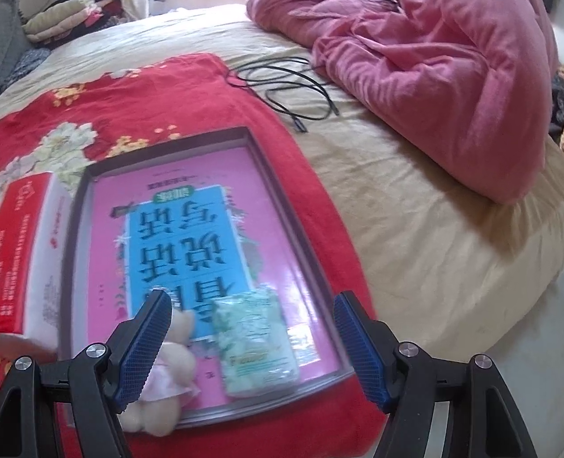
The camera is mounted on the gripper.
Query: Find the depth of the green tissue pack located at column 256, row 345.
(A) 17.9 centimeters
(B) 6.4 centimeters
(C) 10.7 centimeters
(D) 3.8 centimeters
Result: (A)
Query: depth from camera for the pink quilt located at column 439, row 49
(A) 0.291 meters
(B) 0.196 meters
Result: (A)
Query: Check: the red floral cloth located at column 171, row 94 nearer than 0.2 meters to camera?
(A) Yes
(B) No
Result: (B)
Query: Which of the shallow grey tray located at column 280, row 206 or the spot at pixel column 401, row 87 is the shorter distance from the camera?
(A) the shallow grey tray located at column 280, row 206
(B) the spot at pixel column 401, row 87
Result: (A)
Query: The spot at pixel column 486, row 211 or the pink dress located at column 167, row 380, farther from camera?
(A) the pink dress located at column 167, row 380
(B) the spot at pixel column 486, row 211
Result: (B)
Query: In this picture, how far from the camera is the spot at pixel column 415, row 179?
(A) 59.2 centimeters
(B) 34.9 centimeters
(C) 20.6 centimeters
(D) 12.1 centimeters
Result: (B)
